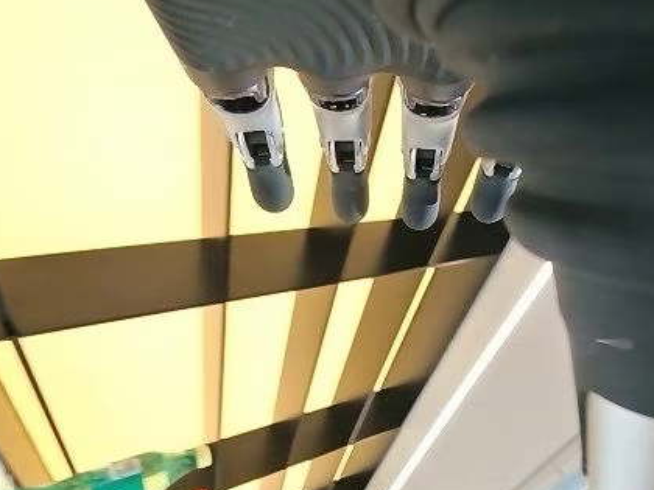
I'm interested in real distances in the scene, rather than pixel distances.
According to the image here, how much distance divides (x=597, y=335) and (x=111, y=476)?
705 millimetres

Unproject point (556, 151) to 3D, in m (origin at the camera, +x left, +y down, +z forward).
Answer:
(-0.029, -0.012, 0.061)

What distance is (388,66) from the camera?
95 mm

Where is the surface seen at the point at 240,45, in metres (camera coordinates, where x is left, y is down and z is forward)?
(0.015, -0.034, 0.093)

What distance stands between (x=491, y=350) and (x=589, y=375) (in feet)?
2.478

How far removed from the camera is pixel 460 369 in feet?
2.768

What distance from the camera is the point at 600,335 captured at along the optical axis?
0.222 feet

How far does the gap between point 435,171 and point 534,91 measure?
0.344 ft

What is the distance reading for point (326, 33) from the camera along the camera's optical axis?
0.285ft

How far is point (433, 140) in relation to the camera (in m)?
0.151

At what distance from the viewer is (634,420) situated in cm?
6.9

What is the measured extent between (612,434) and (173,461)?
706mm

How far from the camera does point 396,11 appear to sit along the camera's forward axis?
0.072 meters

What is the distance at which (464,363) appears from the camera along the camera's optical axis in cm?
83.0

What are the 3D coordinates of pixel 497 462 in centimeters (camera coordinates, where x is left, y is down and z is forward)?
(-29.3, 37.3, 77.9)

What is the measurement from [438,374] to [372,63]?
2.885 ft

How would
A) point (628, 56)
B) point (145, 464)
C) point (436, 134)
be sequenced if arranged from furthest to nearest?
point (145, 464)
point (436, 134)
point (628, 56)

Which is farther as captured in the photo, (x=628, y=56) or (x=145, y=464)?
(x=145, y=464)

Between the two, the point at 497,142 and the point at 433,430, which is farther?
the point at 433,430

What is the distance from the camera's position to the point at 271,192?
0.548 ft

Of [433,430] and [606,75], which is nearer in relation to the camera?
[606,75]

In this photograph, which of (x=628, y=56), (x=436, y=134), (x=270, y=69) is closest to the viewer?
(x=628, y=56)

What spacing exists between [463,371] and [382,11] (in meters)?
0.838
